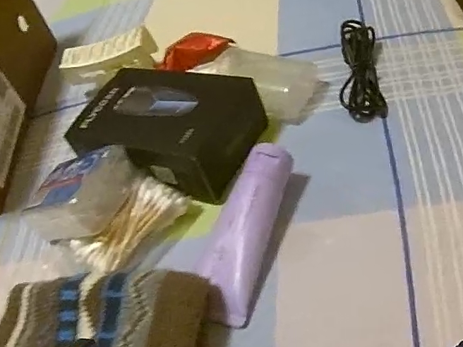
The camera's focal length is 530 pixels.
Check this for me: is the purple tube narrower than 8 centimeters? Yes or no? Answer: yes
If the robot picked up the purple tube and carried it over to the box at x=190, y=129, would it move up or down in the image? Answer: up
